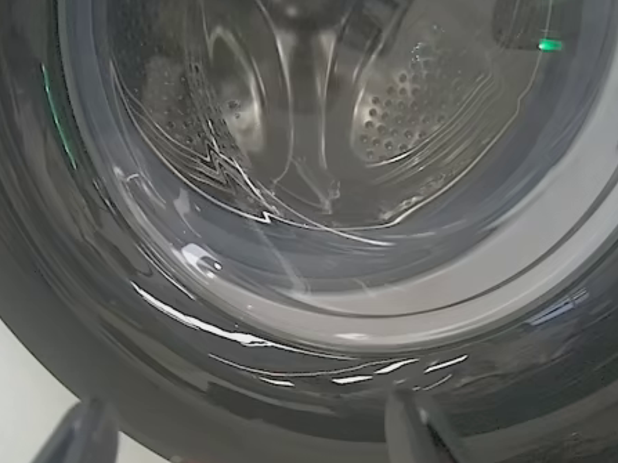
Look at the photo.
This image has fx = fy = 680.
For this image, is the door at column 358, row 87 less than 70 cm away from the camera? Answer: Yep.
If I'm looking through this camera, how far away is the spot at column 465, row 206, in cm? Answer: Approx. 43.3 cm.
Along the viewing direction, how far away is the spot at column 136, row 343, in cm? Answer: Approx. 40.5 cm.
